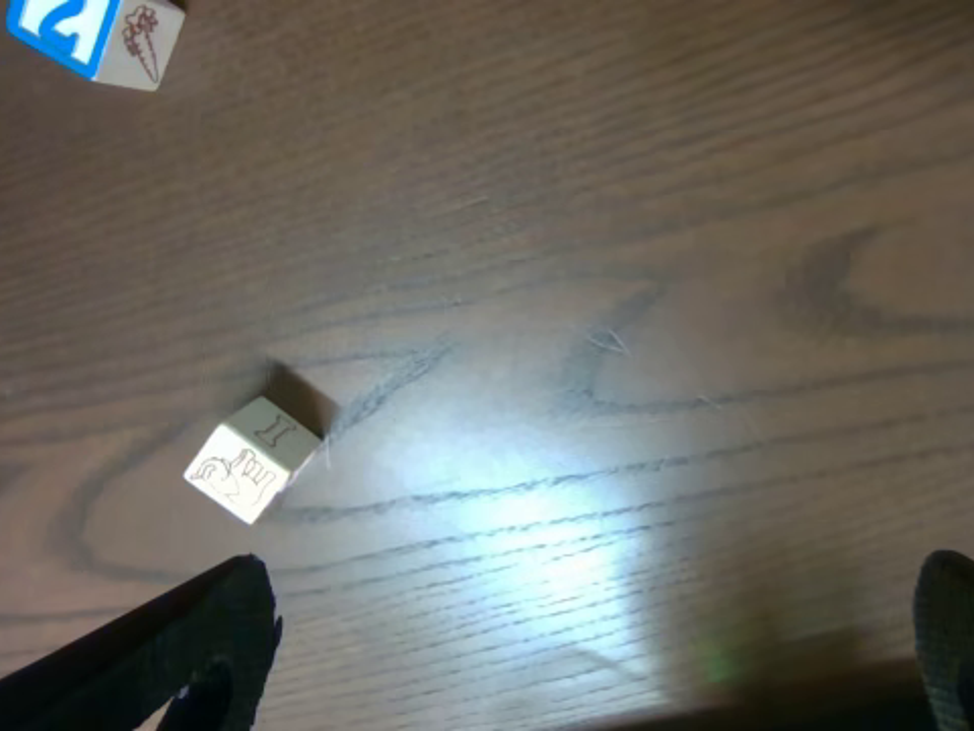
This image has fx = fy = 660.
### Measure the sideways offset of the block at column 258, row 447 from the jaws. Roughly is fine.
12 cm left

### What advance is still needed to bring the fingertips level with the block at column 258, row 447? Roughly is fine.
13 cm

